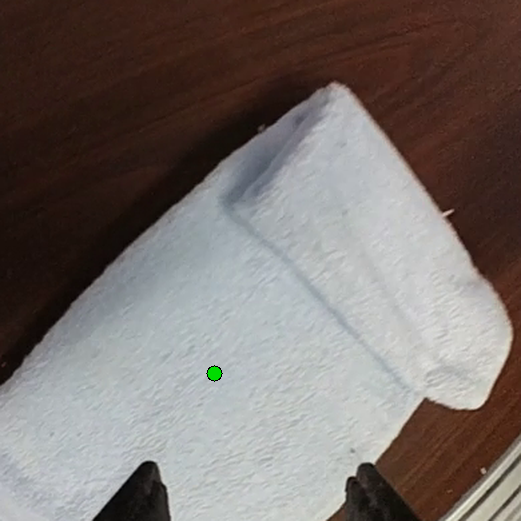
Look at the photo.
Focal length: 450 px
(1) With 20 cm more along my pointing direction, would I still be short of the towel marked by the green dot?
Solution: no
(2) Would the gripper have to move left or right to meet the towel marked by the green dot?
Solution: left
